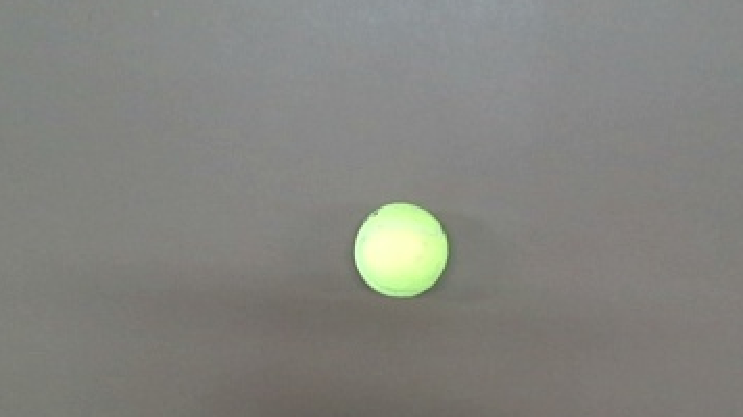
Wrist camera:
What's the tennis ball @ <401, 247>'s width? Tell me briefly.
The breadth of the tennis ball @ <401, 247> is about 2.5 in.
